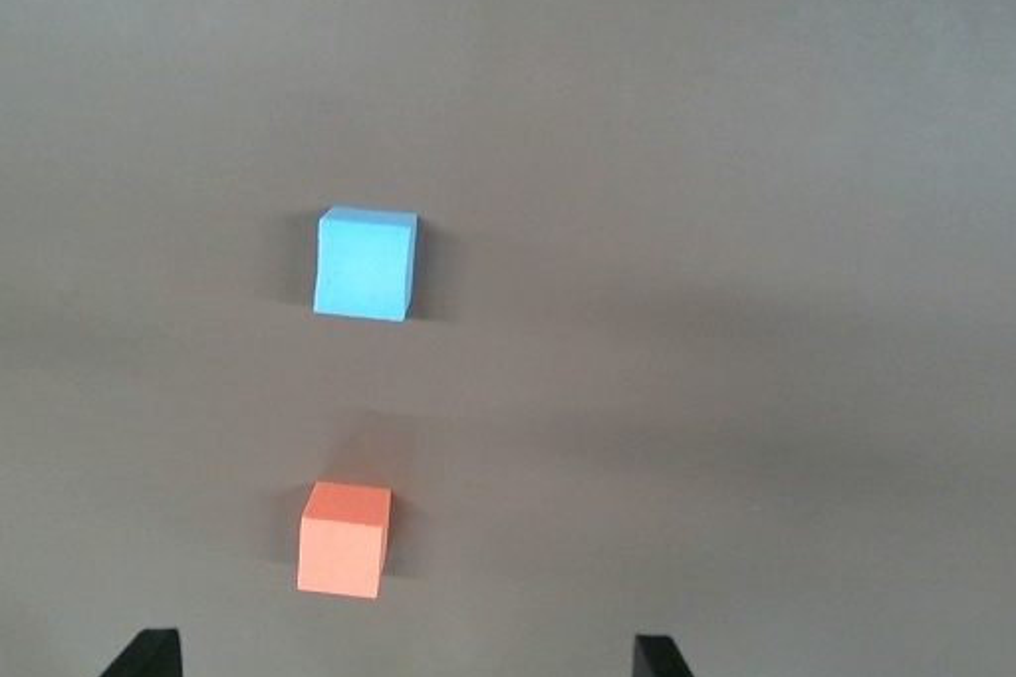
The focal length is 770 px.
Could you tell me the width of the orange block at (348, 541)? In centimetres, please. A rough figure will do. 7cm
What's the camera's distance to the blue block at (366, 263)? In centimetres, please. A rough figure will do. 49cm
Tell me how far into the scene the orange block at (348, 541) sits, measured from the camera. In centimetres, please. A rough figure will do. 57cm
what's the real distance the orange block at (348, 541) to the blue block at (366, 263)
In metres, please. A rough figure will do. 0.21m
